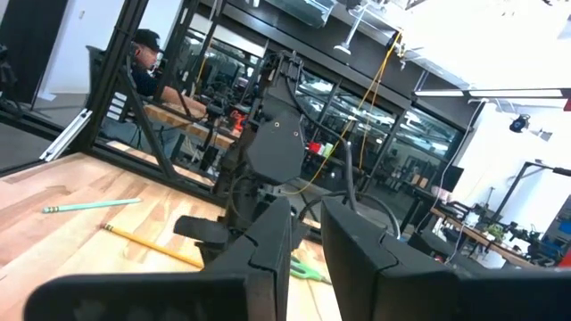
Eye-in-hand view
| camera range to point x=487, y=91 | 385.8 cm |
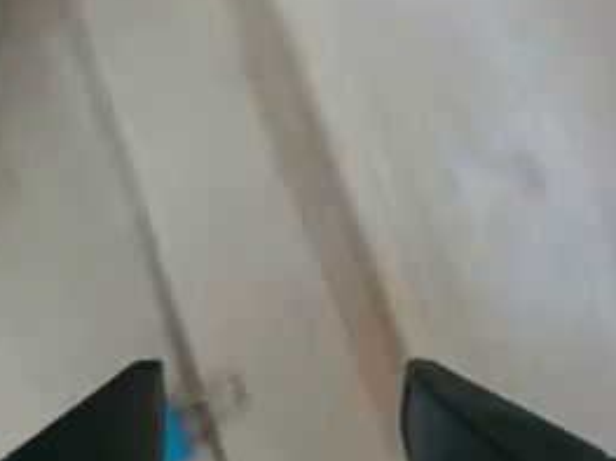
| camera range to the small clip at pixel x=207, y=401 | 16.4 cm |
